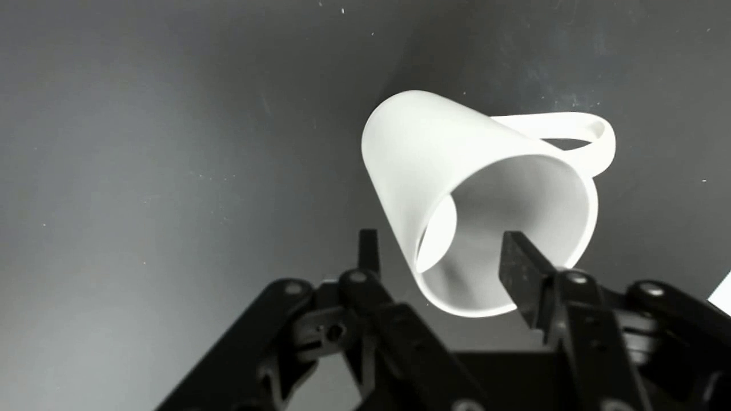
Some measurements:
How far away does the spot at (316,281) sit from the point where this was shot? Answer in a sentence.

The z-distance from the camera to the spot at (316,281) is 12.9 inches.

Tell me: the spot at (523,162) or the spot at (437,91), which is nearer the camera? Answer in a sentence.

Of the spot at (523,162) and the spot at (437,91), the shallower in depth is the spot at (523,162).

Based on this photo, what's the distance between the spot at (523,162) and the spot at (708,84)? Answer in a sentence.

The estimated distance from the spot at (708,84) to the spot at (523,162) is 9.2 inches.

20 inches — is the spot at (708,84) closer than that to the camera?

Yes.

